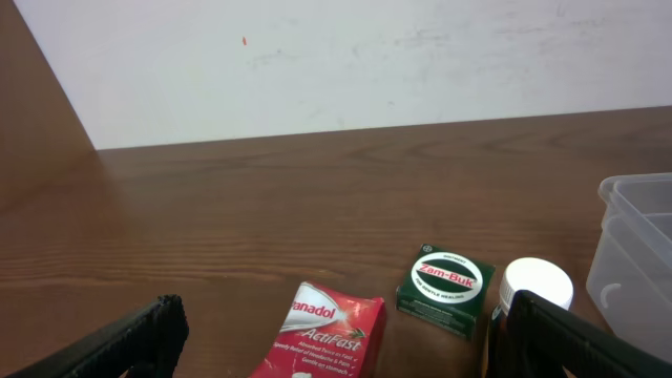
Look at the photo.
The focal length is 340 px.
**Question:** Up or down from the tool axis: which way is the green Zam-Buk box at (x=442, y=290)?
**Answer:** down

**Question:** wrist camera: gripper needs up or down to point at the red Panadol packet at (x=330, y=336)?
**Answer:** down

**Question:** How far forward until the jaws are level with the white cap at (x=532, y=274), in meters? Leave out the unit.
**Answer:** 0.059

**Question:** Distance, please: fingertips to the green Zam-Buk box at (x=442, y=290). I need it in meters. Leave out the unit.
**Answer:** 0.196

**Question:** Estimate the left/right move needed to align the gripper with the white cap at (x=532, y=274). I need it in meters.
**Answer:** right by 0.096

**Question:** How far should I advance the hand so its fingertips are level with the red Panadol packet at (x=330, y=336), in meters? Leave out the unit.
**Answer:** 0.093

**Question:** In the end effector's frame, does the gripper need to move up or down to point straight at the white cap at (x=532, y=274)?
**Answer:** down

